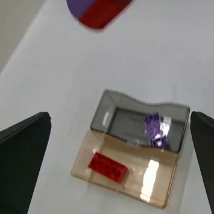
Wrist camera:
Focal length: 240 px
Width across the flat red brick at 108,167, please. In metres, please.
It measures about 0.031 m.

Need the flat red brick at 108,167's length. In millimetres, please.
66 mm or so.

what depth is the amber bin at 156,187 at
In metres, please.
It's 0.402 m away.

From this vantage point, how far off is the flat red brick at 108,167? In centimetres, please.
It's roughly 41.8 cm from the lens.

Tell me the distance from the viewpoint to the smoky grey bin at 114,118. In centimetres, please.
The smoky grey bin at 114,118 sits about 48.2 cm away.

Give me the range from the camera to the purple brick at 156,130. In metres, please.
About 0.430 m from the camera.

